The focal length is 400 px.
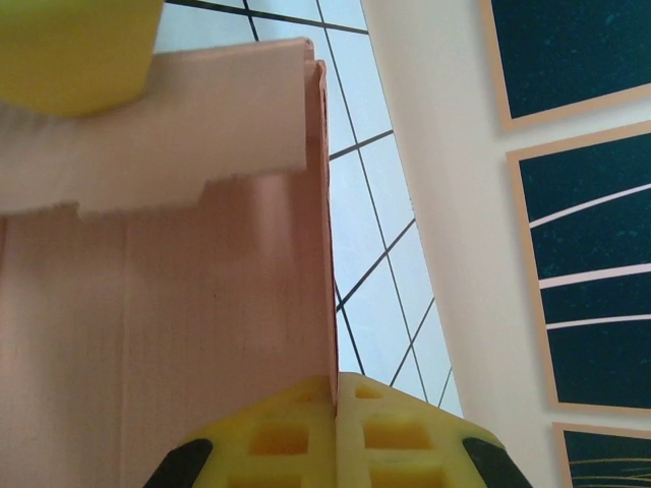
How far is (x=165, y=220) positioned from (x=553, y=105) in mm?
395

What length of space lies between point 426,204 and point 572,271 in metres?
0.17

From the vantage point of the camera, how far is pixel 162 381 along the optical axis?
0.432 ft

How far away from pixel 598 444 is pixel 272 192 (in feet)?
1.88

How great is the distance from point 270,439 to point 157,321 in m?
0.08

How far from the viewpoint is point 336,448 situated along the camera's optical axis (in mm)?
61

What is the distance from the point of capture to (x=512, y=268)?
461 mm

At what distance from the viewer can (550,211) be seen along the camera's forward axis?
42.2 cm

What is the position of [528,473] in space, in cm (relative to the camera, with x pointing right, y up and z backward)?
(28.2, -31.2, -55.2)

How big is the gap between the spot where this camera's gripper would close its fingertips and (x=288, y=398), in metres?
0.02

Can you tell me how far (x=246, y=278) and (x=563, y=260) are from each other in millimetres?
416

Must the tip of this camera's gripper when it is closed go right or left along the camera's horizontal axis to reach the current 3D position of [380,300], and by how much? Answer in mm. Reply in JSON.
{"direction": "right", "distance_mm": 47}

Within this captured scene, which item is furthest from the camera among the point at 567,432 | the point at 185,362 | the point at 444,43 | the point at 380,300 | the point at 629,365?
the point at 567,432

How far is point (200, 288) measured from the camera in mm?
133

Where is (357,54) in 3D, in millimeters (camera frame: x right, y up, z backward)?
(30, 181, -372)

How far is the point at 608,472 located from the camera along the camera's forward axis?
1.647ft

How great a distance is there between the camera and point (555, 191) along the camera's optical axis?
414 millimetres

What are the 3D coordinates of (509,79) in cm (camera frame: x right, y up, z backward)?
(18.3, 16.7, -39.6)

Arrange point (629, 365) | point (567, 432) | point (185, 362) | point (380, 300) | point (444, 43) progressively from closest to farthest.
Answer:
1. point (185, 362)
2. point (380, 300)
3. point (444, 43)
4. point (629, 365)
5. point (567, 432)

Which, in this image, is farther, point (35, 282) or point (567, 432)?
point (567, 432)

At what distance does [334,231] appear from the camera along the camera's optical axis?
0.977 feet

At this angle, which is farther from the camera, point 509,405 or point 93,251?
point 509,405

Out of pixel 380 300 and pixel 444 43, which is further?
pixel 444 43

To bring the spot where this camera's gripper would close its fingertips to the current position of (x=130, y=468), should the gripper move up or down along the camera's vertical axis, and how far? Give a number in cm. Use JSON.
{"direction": "down", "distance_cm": 3.9}

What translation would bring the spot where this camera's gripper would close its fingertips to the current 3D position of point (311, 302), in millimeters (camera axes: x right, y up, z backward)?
(-6, 18, -29)

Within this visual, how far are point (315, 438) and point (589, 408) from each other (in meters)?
0.55

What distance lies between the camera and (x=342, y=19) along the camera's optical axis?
0.35m
